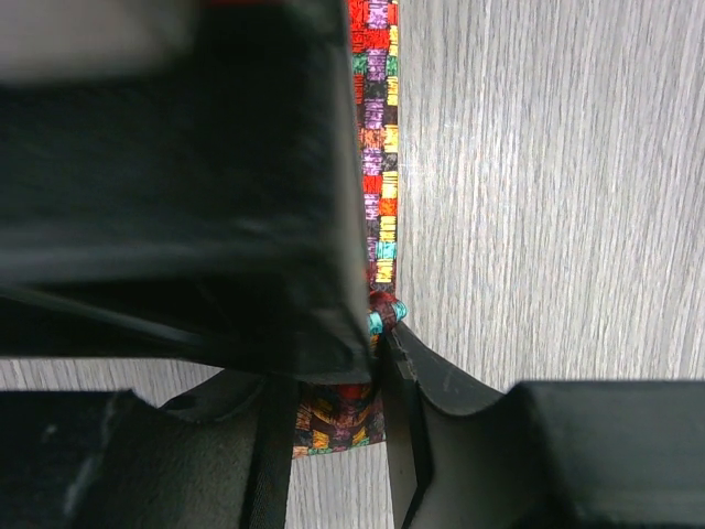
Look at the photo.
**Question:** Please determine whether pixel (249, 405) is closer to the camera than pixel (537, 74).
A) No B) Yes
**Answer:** B

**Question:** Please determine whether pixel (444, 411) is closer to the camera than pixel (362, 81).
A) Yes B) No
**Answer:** A

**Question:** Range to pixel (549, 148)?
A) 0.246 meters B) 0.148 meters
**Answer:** B

